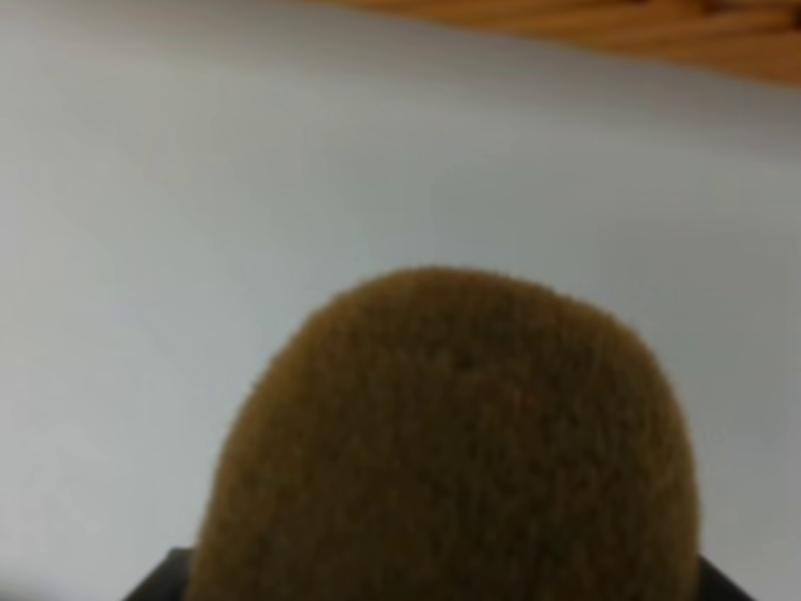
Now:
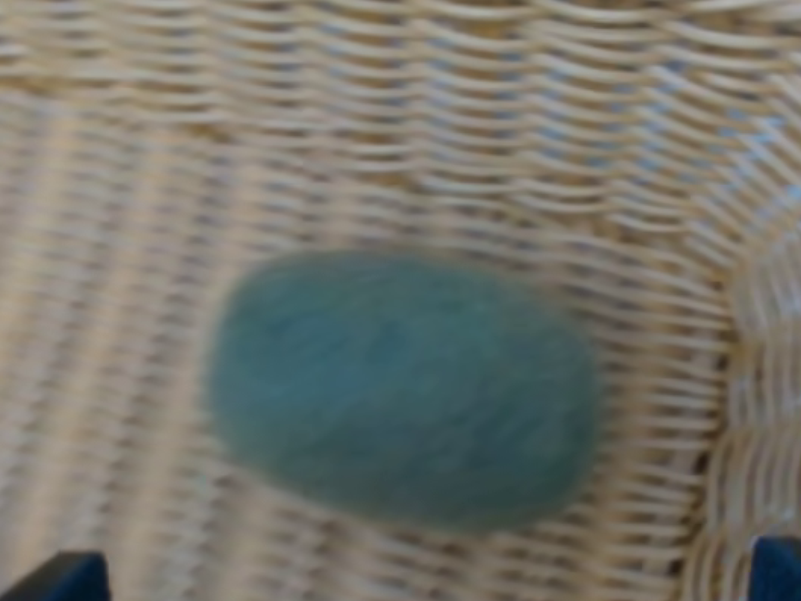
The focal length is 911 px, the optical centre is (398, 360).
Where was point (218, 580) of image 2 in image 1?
out of view
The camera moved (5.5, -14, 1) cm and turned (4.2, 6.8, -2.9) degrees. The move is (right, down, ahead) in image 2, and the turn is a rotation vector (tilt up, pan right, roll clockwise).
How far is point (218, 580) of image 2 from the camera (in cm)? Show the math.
Same point in image 1: out of view, so can't triangulate
Estimated depth ≈ 20.9 cm
